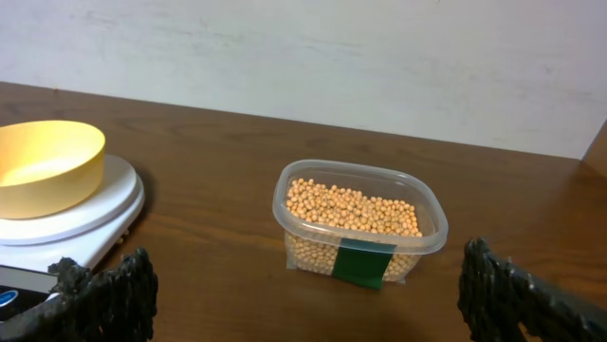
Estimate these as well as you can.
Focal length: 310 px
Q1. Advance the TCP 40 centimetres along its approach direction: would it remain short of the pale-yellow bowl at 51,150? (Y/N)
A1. N

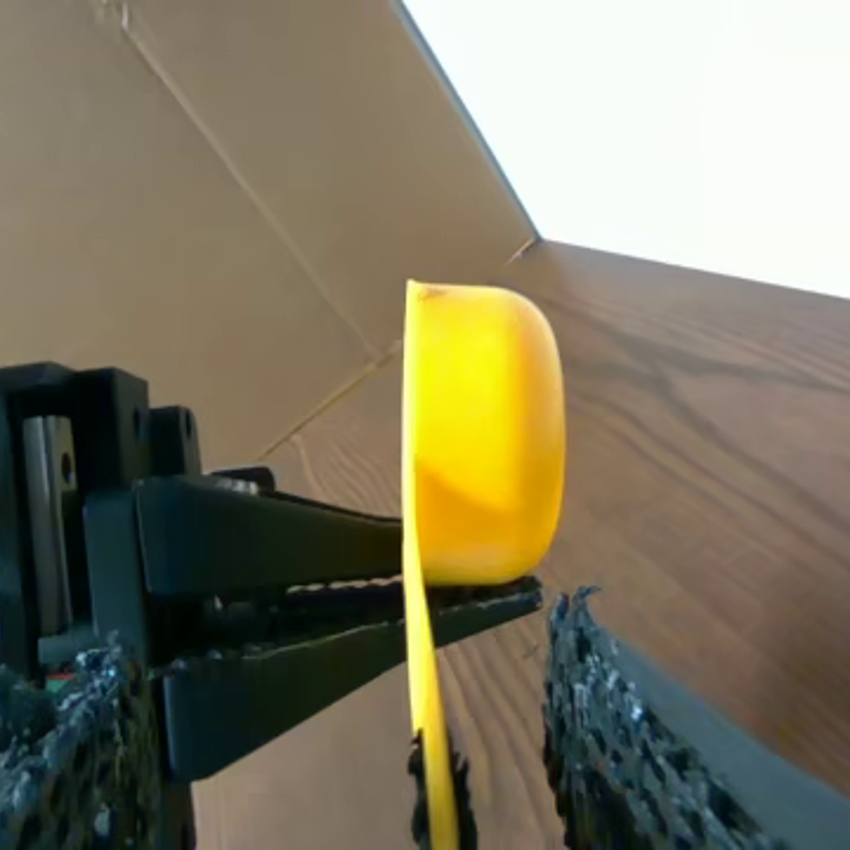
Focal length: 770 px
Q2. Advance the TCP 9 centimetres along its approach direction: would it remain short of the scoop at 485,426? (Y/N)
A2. N

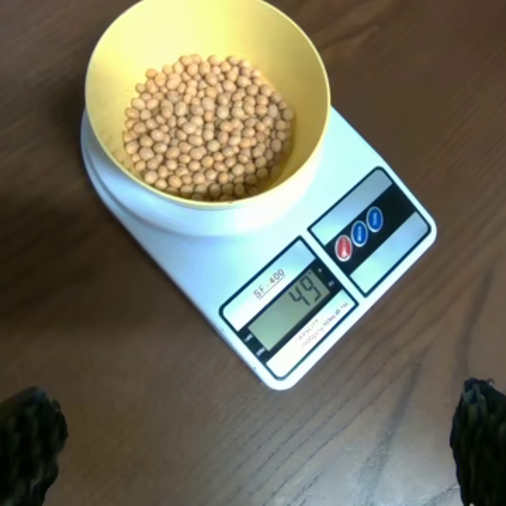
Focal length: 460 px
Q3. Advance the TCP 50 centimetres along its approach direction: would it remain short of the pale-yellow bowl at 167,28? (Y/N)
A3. N

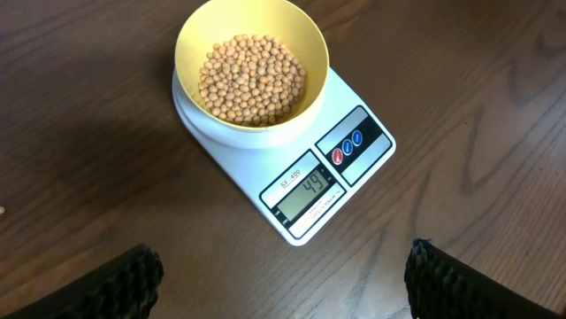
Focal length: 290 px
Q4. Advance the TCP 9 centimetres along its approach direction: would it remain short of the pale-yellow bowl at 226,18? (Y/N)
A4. Y

